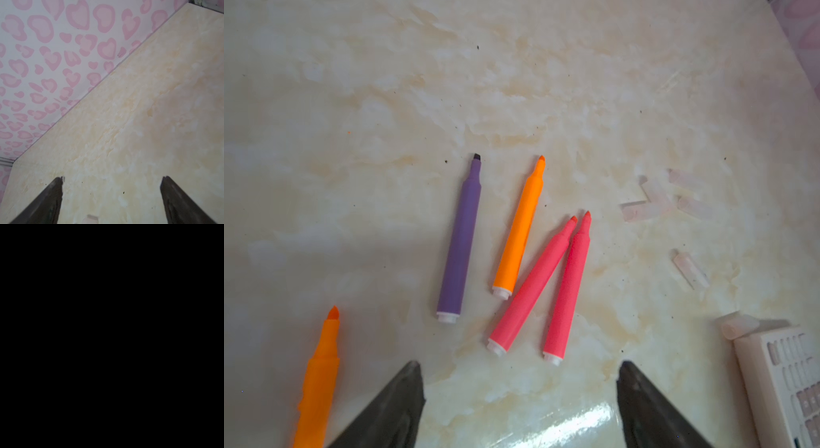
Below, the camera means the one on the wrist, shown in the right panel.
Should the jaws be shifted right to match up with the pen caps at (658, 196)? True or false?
true
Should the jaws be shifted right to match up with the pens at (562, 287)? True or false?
true
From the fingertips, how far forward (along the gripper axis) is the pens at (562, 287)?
4.2 inches more.
